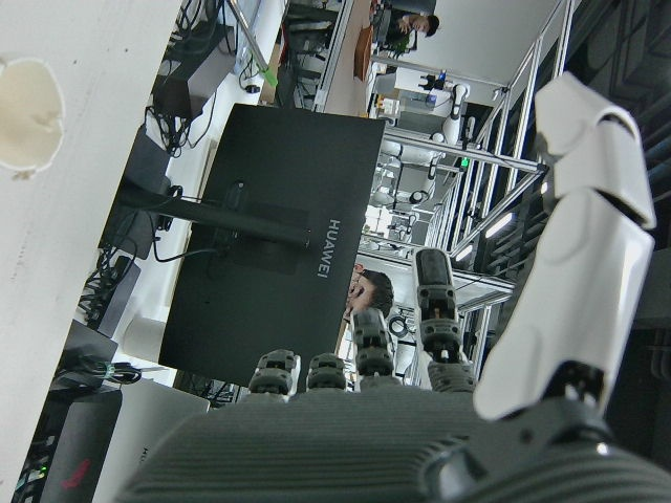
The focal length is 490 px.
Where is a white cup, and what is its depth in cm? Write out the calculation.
Location: (28, 114)
Edges: (32, 58), (32, 176)
Apparent size = 176 - 58 = 118 px
True size ~ 8.5 cm
Distance = focal length * true size / apparent size = 490 * 8.5 / 118 = 35.3 cm
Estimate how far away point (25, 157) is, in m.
0.366
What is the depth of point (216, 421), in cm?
10.6
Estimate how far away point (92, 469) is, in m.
0.839
